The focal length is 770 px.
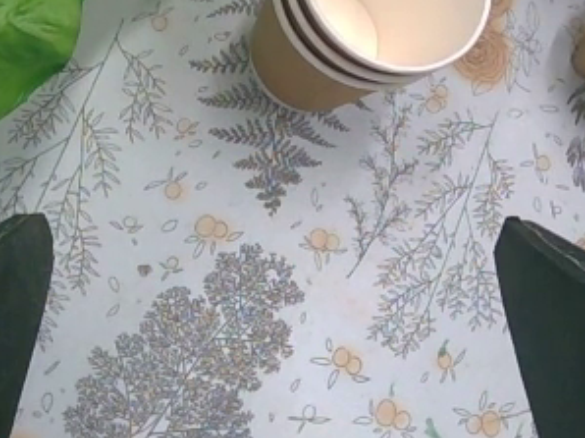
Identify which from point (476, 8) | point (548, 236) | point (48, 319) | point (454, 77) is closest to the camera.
point (548, 236)

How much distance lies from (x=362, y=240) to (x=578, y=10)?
215 mm

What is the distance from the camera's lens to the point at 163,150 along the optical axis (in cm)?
38.5

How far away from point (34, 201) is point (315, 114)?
15.1 centimetres

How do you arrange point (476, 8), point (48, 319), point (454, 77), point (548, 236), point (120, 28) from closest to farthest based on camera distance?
point (548, 236) → point (476, 8) → point (48, 319) → point (120, 28) → point (454, 77)

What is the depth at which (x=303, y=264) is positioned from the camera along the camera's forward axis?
400 millimetres

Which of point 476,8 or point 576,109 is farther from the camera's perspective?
point 576,109

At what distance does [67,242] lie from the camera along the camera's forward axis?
0.365m

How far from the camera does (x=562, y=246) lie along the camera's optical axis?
126mm

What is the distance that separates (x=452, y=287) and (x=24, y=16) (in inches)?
10.87

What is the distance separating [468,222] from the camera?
0.434m

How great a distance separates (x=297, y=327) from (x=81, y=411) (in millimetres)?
110

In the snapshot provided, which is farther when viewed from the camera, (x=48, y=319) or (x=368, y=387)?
(x=368, y=387)

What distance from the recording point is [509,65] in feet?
1.503

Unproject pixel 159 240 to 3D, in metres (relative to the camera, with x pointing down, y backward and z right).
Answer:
(0.010, -0.379, -0.065)

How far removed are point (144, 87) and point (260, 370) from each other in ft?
0.499

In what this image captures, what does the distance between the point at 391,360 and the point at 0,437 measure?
299 mm

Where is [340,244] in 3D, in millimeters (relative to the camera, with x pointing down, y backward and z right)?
(13, -408, 25)

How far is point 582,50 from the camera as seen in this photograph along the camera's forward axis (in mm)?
450

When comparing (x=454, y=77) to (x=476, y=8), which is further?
(x=454, y=77)

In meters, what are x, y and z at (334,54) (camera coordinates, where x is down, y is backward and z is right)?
(-0.066, -0.304, 0.017)

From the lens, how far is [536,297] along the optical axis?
0.428 ft

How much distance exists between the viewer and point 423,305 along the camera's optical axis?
1.375 feet
